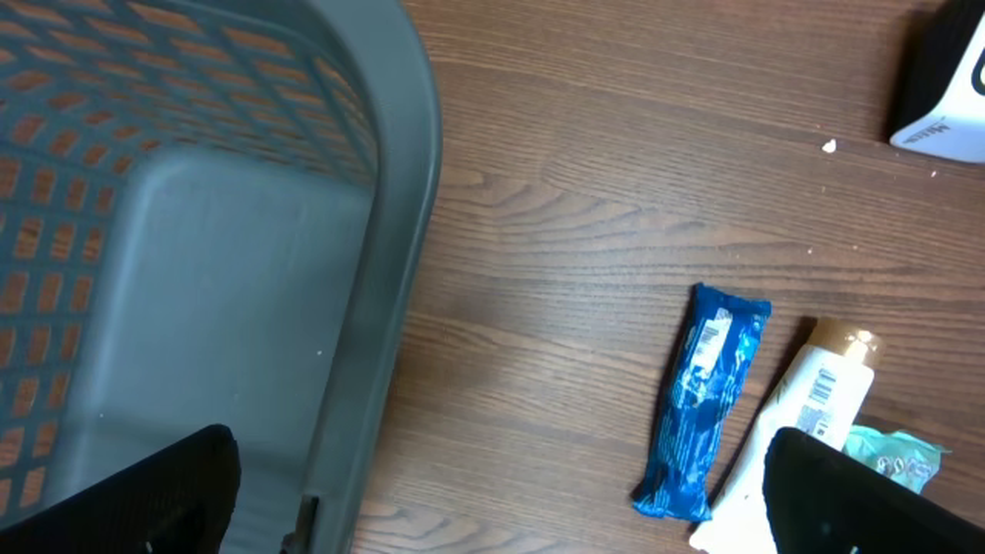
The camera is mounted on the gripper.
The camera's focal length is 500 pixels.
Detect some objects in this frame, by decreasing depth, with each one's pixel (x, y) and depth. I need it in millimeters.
gray plastic basket: [213, 211]; 412 mm
blue snack bar: [724, 334]; 383 mm
teal plastic packet: [902, 457]; 376 mm
white bottle: [824, 388]; 369 mm

